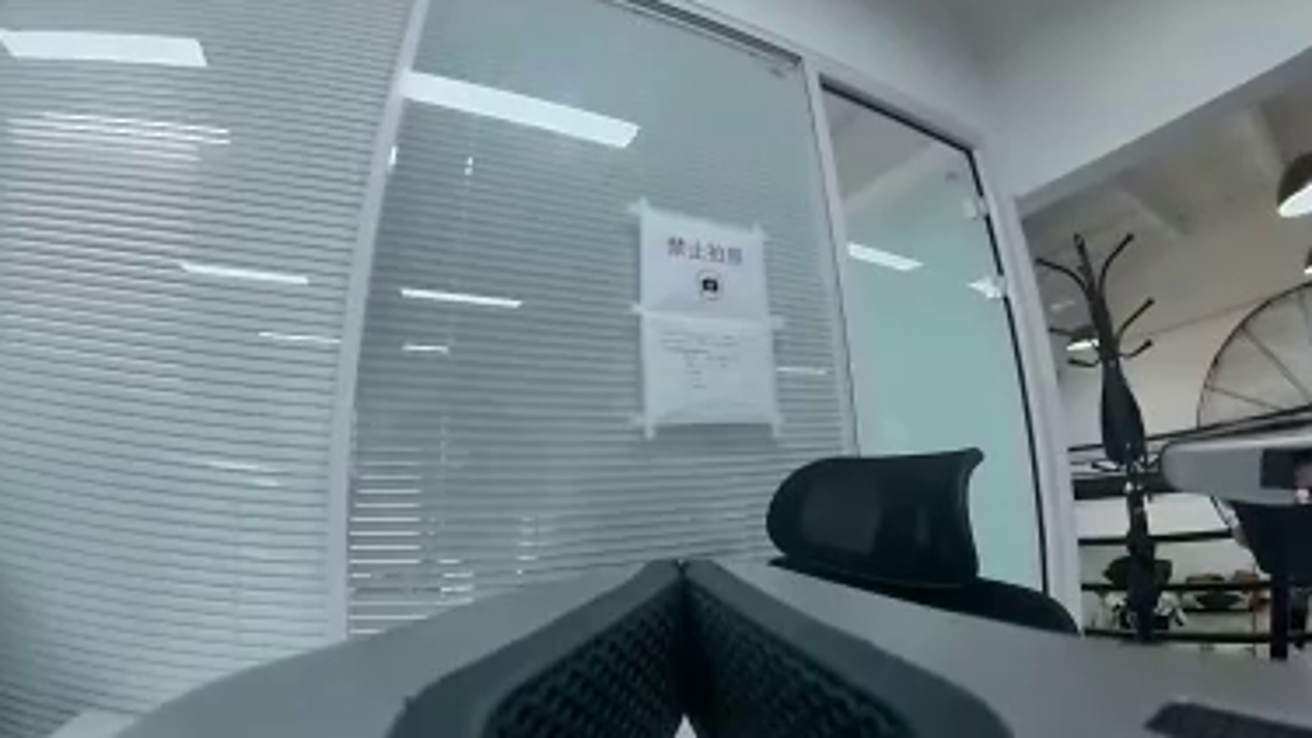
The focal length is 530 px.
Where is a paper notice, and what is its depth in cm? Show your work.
Position in the image: (704, 327)
Endpoints: (698, 222), (711, 424)
Size in pixels = √((711 - 698)² + (424 - 222)²) = 202 px
Actual size ≈ 44.0 cm
Depth = focal length · actual size / size in pixels = 530 · 44.0 / 202 = 115.4 cm
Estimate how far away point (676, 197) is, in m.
1.168
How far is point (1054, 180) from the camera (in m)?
1.758
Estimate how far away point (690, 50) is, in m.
1.339
